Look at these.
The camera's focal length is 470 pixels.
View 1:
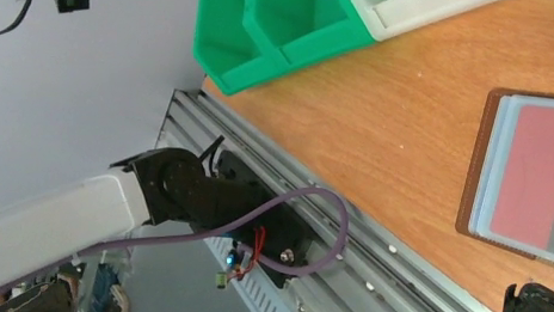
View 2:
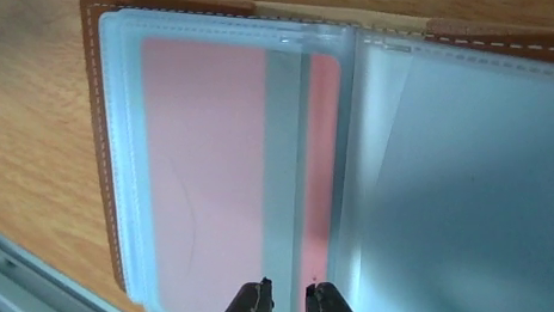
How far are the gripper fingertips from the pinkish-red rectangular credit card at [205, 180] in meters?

0.043 metres

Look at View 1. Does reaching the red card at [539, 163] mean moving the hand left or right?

right

